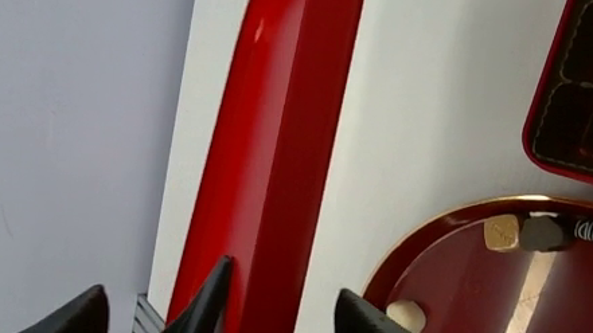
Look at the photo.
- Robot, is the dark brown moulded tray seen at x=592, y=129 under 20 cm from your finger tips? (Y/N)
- N
